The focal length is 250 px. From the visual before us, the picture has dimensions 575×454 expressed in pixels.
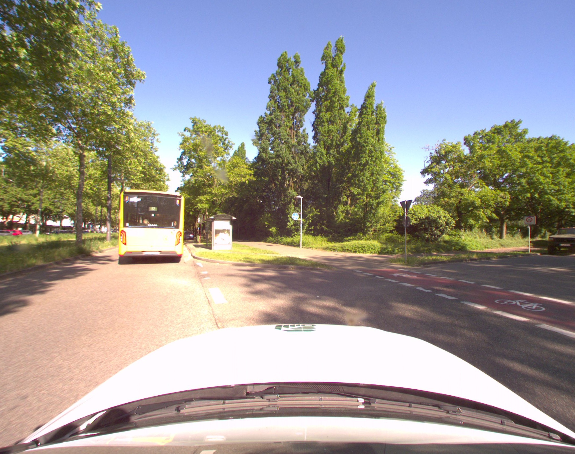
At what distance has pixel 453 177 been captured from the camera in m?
23.6

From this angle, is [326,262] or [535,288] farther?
[326,262]

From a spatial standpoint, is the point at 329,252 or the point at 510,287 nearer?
the point at 510,287

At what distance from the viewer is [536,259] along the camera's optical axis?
15.0m

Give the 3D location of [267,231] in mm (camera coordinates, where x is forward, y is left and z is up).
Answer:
(32634, 2556, -573)

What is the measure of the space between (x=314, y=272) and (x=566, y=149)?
2914 cm

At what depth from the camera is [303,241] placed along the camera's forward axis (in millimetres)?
22442

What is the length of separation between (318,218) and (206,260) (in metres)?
18.1

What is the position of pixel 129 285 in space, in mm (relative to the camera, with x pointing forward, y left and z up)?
(7106, 4417, -1613)

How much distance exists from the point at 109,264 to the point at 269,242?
19.5 meters

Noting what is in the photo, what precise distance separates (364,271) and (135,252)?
9.45 metres

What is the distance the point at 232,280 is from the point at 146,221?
5.70 metres

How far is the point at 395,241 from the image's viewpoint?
20.8 metres

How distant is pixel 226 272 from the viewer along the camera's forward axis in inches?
367

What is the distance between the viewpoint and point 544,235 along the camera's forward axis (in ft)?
106

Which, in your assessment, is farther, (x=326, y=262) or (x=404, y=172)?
(x=404, y=172)

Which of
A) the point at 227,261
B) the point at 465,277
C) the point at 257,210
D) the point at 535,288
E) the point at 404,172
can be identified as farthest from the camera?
the point at 257,210

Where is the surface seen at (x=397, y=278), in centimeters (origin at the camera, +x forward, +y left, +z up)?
(827, -367, -171)

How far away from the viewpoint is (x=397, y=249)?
58.2 feet

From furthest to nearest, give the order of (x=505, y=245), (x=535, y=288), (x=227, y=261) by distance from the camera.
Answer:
1. (x=505, y=245)
2. (x=227, y=261)
3. (x=535, y=288)

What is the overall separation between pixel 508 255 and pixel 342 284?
1622 cm

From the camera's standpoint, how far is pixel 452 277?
8630 mm

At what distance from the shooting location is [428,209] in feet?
69.2
